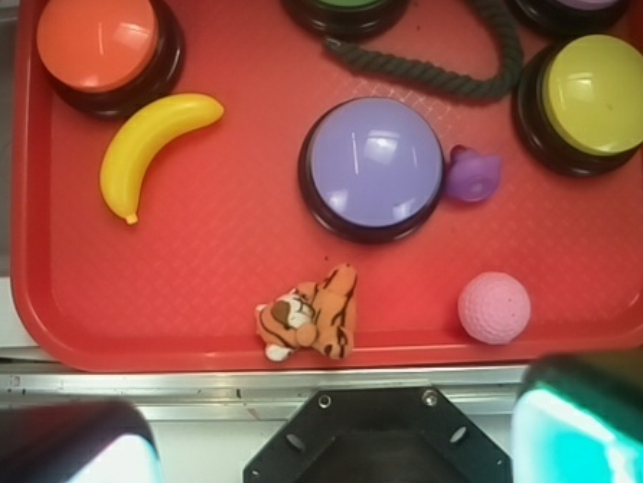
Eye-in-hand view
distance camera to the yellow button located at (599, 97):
26.2 centimeters
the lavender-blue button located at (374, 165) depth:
26.8 centimeters
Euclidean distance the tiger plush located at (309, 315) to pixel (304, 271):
3.5 centimeters
